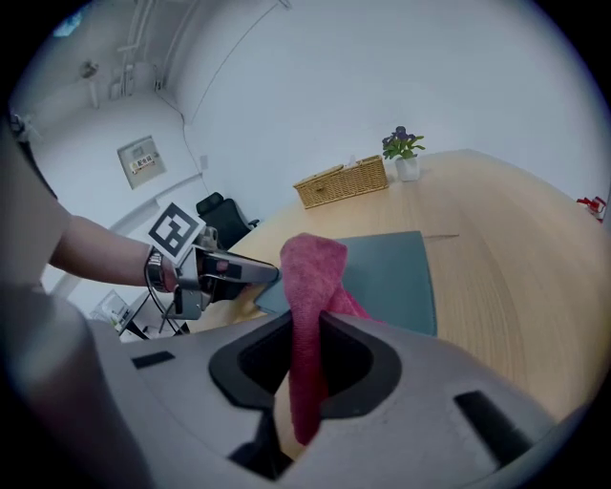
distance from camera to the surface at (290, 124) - 0.875 meters
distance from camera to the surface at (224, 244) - 1.709 meters
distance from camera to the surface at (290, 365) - 0.083 meters
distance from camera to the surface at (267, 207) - 1.522 meters
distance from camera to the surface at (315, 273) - 0.113 meters
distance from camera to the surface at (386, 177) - 0.380 meters
